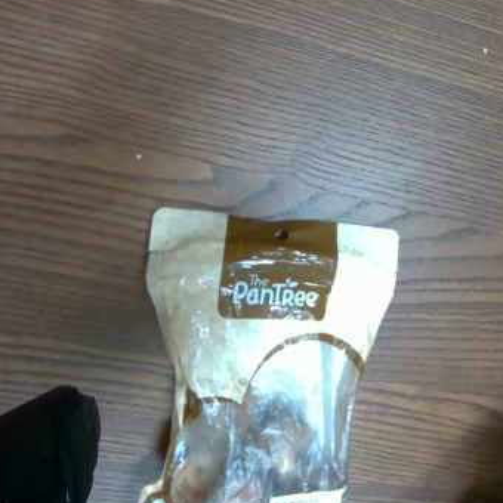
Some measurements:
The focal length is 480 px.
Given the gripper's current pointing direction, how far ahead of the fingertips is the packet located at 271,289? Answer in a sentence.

Projected onto the approach axis, the distance from the fingertips to the packet located at 271,289 comes to 0.177 m.

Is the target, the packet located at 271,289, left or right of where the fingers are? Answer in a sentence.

The packet located at 271,289 is positioned to the gripper's left.

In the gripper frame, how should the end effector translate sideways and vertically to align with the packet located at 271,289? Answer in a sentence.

It's 0.029 m left and 0.079 m down in the gripper's frame.

